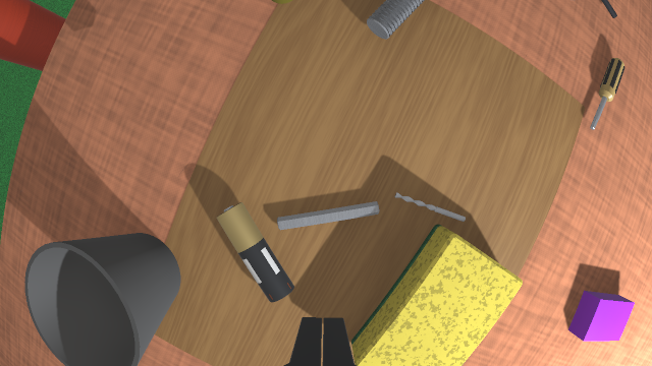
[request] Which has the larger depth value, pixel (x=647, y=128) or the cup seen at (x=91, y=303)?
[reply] pixel (x=647, y=128)
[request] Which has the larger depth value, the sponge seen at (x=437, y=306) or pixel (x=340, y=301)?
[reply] pixel (x=340, y=301)
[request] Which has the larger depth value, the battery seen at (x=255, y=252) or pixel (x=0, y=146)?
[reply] pixel (x=0, y=146)
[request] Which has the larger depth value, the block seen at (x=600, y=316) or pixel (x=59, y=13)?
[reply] pixel (x=59, y=13)
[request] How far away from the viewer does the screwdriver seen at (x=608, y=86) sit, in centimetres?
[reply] 21.4cm
